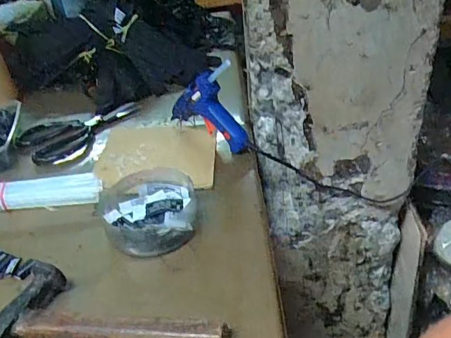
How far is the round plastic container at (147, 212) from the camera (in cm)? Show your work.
Endpoints: (98, 211), (197, 211)
Real span ≈ 10.4 cm
Span in pixels = 197 - 98 = 99 px
Focal length ≈ 430 px
Depth = focal length * real span / span in pixels = 430 * 10.4 / 99 = 45.2 cm
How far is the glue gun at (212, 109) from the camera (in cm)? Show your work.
Endpoints: (220, 64), (243, 152)
Real span ≈ 12.0 cm
Span in pixels = sqrt((243 - 220)^2 + (152 - 64)^2) = 91 px
Depth = focal length * real span / span in pixels = 430 * 12.0 / 91 = 56.7 cm
